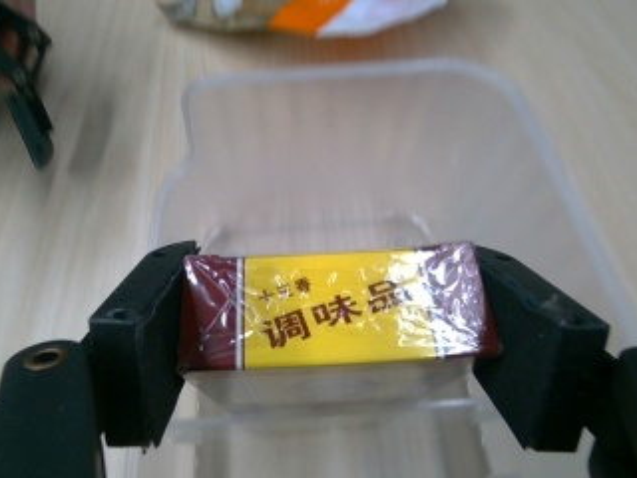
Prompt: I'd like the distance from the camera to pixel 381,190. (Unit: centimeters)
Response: Roughly 22.2 centimeters

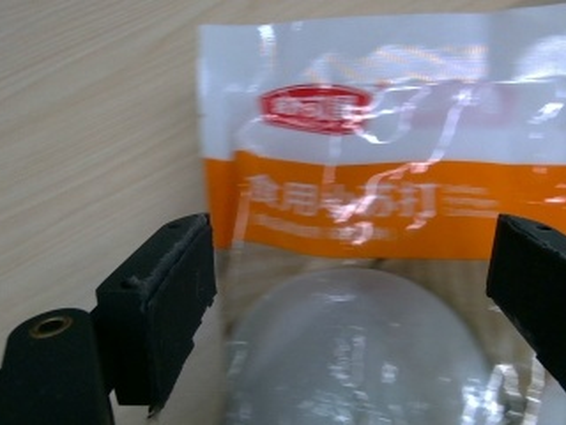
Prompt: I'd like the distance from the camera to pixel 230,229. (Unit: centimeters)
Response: Roughly 14.2 centimeters

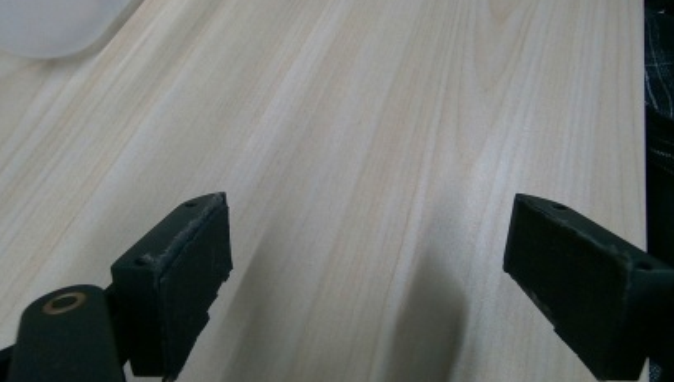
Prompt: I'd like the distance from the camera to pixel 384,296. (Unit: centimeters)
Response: Roughly 11.8 centimeters

